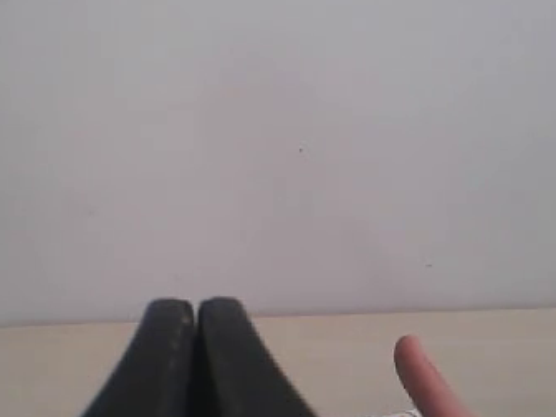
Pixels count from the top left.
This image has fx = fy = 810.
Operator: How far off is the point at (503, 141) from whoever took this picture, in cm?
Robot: Around 70.4 centimeters.
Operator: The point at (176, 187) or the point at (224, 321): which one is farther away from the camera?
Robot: Probably the point at (176, 187).
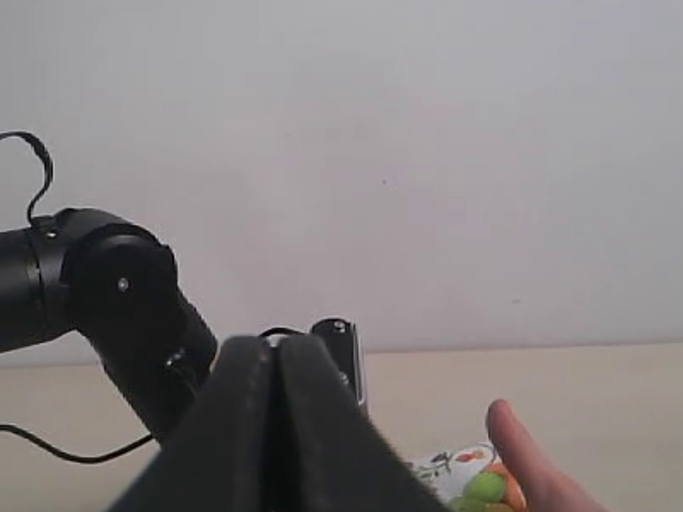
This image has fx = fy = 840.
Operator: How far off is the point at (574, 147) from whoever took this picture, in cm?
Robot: Around 69.0 centimeters.
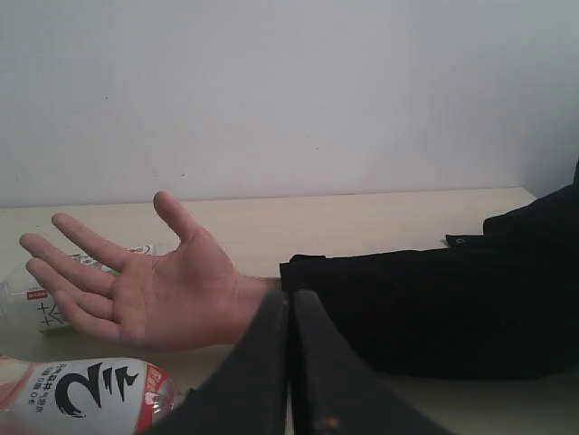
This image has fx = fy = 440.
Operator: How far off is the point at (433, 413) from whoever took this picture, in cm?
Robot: Around 34.8 centimeters.
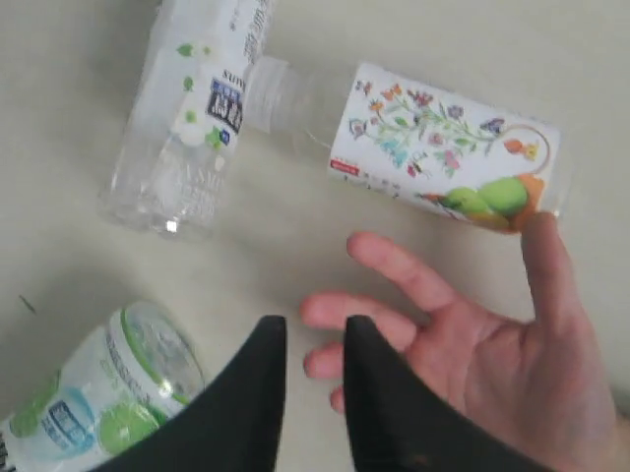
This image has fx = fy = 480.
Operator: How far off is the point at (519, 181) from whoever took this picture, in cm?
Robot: Around 24.8 centimeters.
